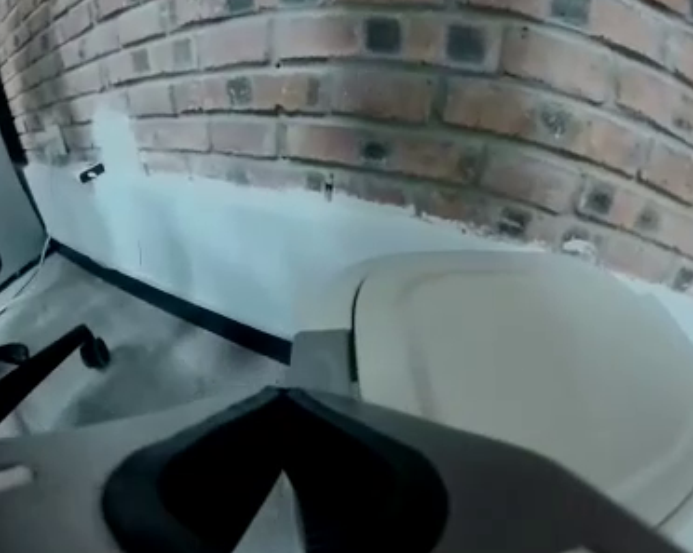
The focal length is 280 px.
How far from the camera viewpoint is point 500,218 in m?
0.323

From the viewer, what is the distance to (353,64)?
254 mm

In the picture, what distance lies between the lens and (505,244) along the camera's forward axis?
34.1 cm

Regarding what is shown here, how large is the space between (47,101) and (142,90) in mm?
411

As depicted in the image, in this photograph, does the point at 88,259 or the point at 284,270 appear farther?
the point at 88,259

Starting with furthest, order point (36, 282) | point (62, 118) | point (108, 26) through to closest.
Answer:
point (36, 282), point (62, 118), point (108, 26)

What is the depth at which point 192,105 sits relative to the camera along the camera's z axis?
12.65 inches

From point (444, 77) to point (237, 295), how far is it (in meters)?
0.469

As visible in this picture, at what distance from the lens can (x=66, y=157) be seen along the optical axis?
0.461 m

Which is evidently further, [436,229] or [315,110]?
[436,229]

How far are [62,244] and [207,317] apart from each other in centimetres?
71.8

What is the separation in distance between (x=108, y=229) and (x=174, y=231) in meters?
0.264

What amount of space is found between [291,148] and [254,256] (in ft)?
0.642

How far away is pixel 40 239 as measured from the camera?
2.099ft

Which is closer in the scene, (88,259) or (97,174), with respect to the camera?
(97,174)

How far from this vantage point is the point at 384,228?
371 mm

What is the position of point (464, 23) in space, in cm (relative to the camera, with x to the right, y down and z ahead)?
(12.5, -23.3, 20.6)

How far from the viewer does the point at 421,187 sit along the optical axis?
326 millimetres

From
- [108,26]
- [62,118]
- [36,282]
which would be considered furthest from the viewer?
[36,282]

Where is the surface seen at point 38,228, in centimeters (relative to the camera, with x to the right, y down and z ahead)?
(-108.0, -15.3, 62.2)

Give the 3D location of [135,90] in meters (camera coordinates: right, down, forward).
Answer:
(-0.335, -0.308, 0.319)

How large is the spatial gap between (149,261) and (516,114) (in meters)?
0.707

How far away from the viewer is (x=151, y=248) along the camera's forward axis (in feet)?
1.707
